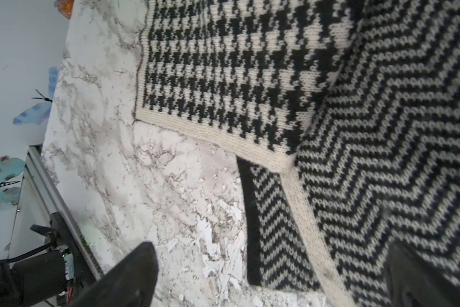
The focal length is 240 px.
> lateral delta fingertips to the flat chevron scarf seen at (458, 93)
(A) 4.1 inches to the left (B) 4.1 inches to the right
B
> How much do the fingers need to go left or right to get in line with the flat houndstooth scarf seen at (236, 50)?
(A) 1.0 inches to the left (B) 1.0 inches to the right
A
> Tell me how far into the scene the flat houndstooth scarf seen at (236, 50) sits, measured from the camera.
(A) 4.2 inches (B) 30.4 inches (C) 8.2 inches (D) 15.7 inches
C
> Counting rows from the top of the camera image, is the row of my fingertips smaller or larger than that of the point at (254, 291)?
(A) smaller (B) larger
A
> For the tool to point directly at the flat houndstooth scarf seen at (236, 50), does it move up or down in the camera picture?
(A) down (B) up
B
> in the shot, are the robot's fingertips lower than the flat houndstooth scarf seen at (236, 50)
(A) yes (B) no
A
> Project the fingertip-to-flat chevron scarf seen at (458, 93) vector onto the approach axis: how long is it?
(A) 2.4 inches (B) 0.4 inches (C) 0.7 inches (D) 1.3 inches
A
